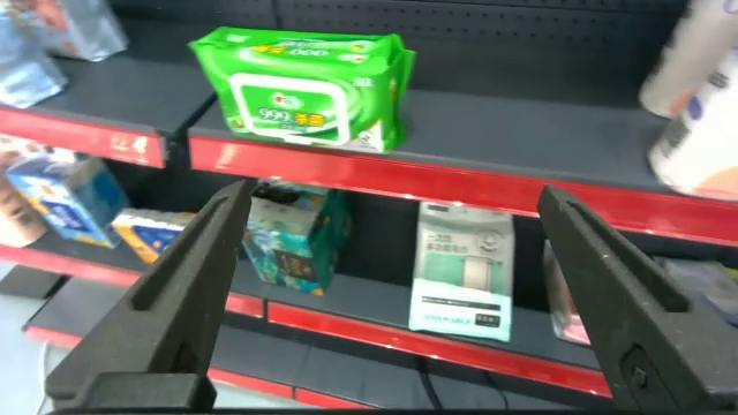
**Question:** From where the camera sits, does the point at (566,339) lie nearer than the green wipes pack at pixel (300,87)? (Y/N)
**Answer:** N

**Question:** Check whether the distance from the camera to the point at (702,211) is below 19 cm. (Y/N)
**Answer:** N

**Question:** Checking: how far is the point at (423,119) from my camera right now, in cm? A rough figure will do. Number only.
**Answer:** 43

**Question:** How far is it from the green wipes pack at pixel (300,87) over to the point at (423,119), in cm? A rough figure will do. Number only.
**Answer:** 15

